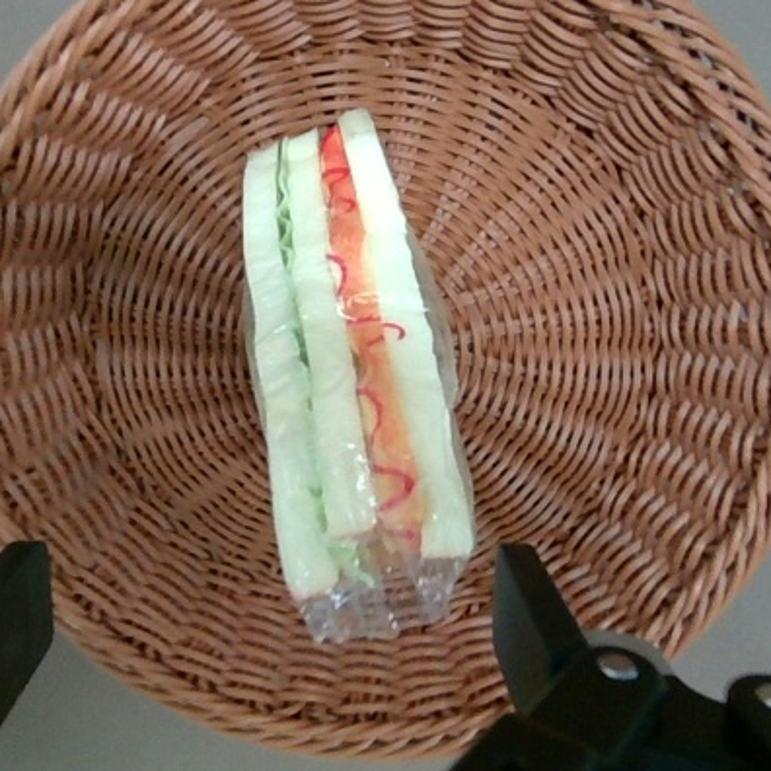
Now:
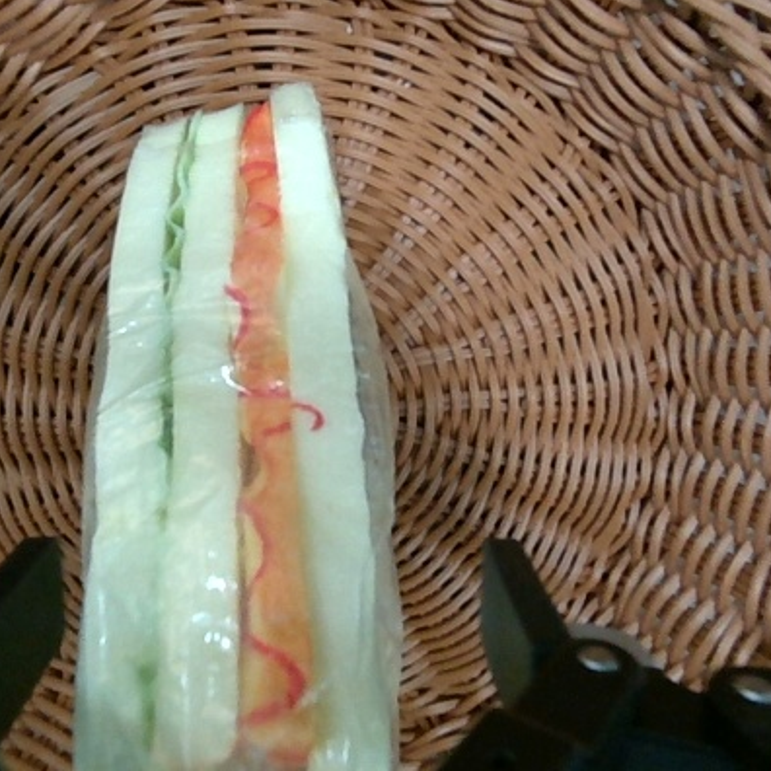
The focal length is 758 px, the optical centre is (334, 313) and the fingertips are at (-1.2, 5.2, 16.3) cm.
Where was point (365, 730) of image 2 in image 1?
[452, 505]
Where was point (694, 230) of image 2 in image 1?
[659, 181]
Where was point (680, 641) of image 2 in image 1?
[685, 494]
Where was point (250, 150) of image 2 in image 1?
[328, 161]
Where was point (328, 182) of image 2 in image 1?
[388, 177]
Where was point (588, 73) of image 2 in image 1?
[567, 75]
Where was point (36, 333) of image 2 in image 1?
[178, 313]
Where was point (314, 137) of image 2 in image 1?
[373, 147]
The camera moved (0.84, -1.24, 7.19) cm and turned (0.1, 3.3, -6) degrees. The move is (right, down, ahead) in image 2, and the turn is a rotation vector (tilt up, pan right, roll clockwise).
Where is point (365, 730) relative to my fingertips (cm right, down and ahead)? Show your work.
Same point in image 1: (452, 505)
Lens distortion: small
With the camera's turn undone = (452, 505) rotated by (-0.1, -3.3, 6) degrees = (387, 514)
Parallax in y = 514 − 730 = -216 px
Pixels from centre = 514 − 313 = 201 px
Depth = (focal length × move down − pixels from centre × move ahead) ÷ parallax = (758 × (-1.24) − 201 × 7.19) ÷ (-216) = (-939.92 − 1445.19) ÷ (-216) = -2385.11 ÷ (-216) = 11.0 cm
Right of the camera = (x − centre x) × depth ÷ focal length = (365 − 334) × 11.0 ÷ 758 = 0.4 cm
Down from the camera = (y − centre y) × depth ÷ focal length = (730 − 313) × 11.0 ÷ 758 = 6.1 cm
From the fingertips = (right, down, depth) − fingertips = (0.4, 6.1, 11.0) − (-1.2, 5.2, 16.3) = (1.6, 0.9, -5.3) cm
Would the fingertips close on that exact spot? no
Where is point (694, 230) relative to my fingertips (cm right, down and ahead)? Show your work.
Same point in image 1: (659, 181)
Lens distortion: small
With the camera's turn undone = (659, 181) rotated by (-0.1, -3.3, 6) degrees = (620, 217)
Parallax in x = 620 − 694 = -74 px
Pixels from centre = 620 − 334 = 286 px
Depth = (focal length × move right − pixels from centre × move ahead) ÷ parallax = (758 × 0.84 − 286 × 7.19) ÷ (-74) = (636.72 − 2056.34) ÷ (-74) = -1419.62 ÷ (-74) = 19.2 cm
Right of the camera = (x − centre x) × depth ÷ focal length = (694 − 334) × 19.2 ÷ 758 = 9.1 cm
Down from the camera = (y − centre y) × depth ÷ focal length = (230 − 313) × 19.2 ÷ 758 = -2.1 cm
From the fingertips = (right, down, depth) − fingertips = (9.1, -2.1, 19.2) − (-1.2, 5.2, 16.3) = (10.3, -7.3, 2.9) cm
Would the fingertips close on that exact spot? no
